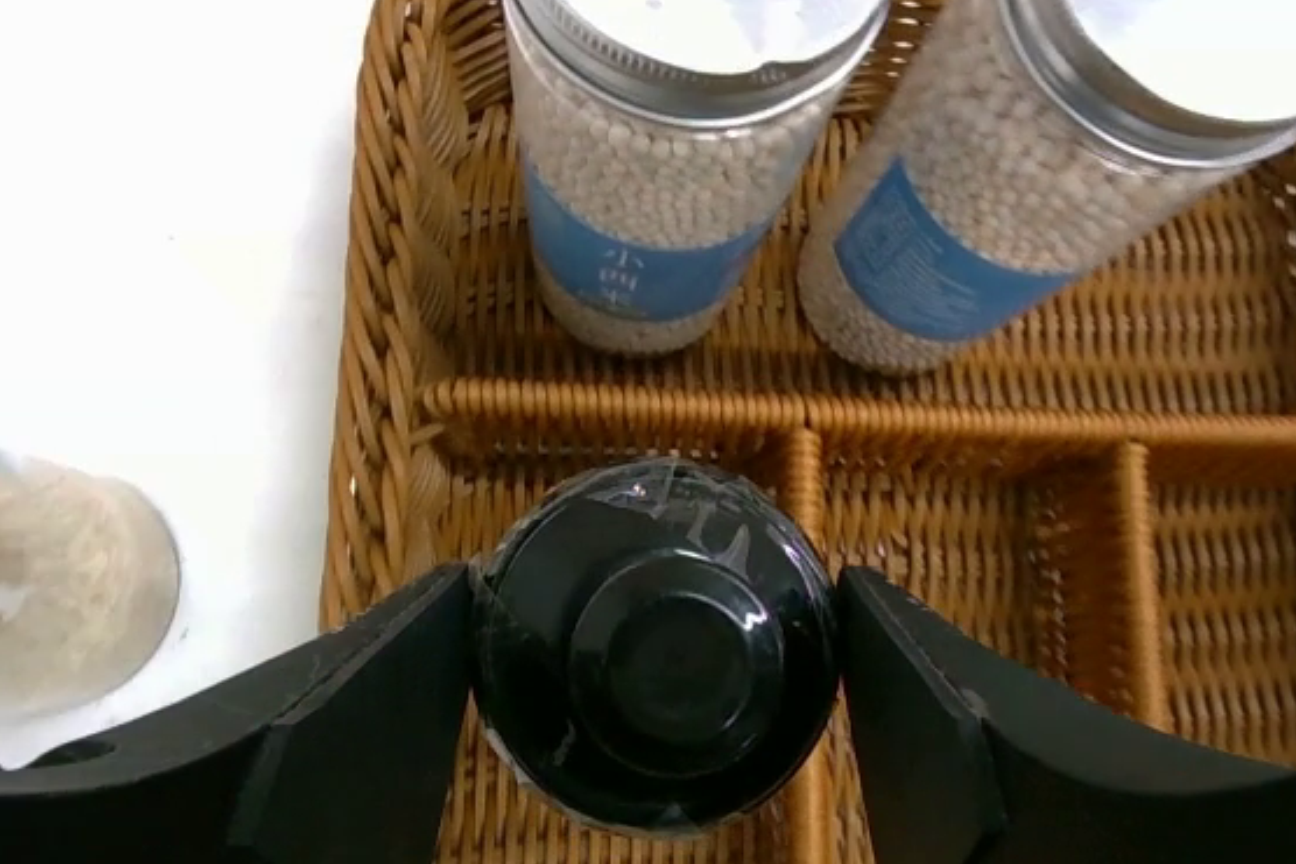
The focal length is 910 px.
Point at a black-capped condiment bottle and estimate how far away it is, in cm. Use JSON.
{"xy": [658, 664], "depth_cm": 11.8}
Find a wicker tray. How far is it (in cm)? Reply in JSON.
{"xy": [1171, 490], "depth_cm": 27.7}
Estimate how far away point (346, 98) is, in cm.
27.6
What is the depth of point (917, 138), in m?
0.176
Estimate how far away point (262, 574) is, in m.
0.251
